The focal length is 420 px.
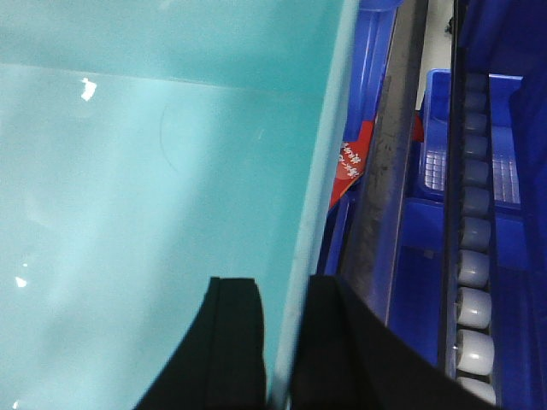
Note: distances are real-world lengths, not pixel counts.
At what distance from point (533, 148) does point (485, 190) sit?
5.9 cm

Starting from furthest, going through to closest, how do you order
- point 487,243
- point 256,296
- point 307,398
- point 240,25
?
point 487,243, point 240,25, point 256,296, point 307,398

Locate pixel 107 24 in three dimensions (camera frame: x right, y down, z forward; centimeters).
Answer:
(-8.6, -8.6, 22.0)

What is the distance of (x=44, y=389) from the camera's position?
0.199m

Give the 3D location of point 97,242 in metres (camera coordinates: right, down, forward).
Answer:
(-0.089, 0.026, 0.215)

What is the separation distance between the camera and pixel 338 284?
107mm

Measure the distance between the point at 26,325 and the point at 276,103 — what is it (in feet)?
0.554

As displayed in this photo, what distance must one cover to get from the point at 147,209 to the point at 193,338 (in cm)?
14.2

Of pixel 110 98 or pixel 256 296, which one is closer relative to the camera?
pixel 256 296

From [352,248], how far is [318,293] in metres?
0.250

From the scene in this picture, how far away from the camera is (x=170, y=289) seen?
8.21 inches

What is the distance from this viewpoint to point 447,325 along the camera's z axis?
1.086 feet

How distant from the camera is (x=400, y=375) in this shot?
0.070 meters

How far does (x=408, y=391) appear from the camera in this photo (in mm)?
66

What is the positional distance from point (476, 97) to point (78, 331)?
47.6cm

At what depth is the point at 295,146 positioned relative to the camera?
0.723 feet

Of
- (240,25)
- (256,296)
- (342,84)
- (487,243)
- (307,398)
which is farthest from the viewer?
(487,243)

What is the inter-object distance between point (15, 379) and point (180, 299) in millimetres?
85

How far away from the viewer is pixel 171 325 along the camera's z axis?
0.675ft

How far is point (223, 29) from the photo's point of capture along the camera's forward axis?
21.2 centimetres

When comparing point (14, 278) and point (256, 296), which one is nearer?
point (256, 296)

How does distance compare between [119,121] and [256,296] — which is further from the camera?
[119,121]

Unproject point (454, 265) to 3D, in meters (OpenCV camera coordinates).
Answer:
(0.154, 0.064, 0.364)
